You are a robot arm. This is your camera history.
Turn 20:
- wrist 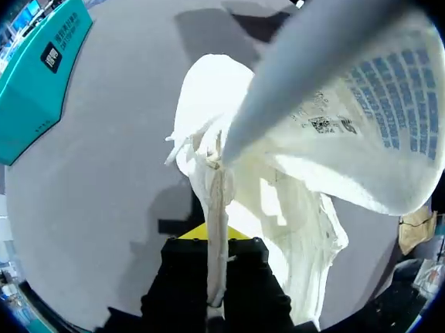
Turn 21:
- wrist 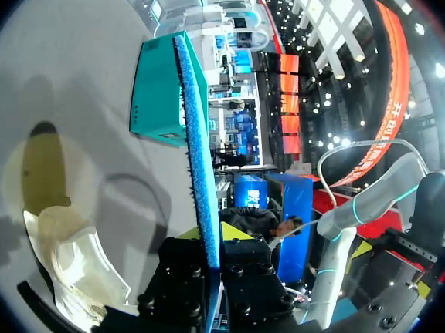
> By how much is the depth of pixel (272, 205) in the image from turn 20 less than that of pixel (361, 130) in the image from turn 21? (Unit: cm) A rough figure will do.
323 centimetres.
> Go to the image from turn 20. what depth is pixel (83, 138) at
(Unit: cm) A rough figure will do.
16 centimetres.
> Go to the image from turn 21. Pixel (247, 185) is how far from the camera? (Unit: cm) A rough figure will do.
263 centimetres.
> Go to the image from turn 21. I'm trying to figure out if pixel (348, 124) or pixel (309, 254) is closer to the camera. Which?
Pixel (348, 124).
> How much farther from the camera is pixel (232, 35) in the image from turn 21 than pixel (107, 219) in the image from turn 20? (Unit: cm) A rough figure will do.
416 centimetres.
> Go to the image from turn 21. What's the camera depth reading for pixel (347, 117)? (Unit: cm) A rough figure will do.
386 centimetres.
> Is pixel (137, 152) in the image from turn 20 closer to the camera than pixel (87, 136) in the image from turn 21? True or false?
True.
